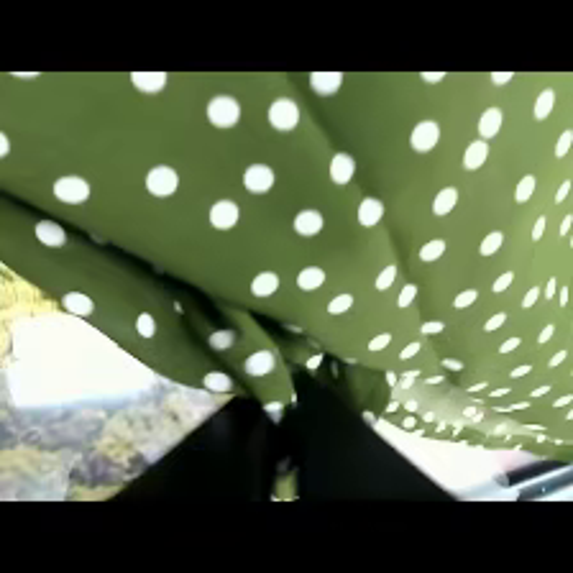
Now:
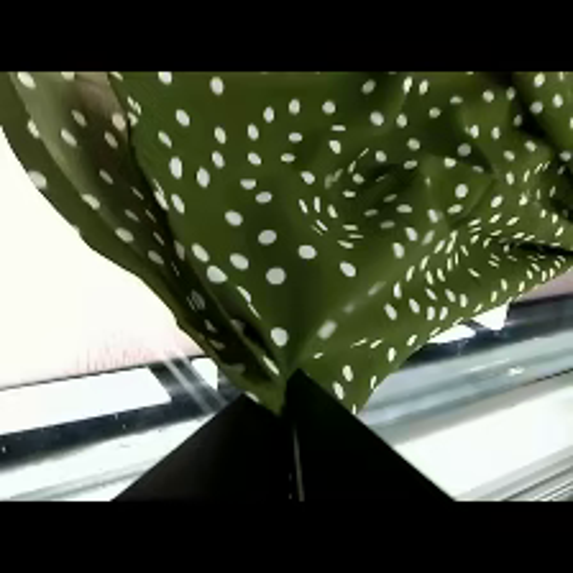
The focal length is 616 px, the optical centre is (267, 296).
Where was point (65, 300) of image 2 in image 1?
out of view
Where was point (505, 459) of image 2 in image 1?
out of view
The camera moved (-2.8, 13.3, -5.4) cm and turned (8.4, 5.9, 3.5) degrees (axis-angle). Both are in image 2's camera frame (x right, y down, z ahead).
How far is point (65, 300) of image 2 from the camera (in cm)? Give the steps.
In image 1: out of view, so can't triangulate
Depth by eye ~ 20.9 cm
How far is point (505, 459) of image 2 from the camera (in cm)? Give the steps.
In image 1: out of view, so can't triangulate
Depth by eye ~ 41.9 cm
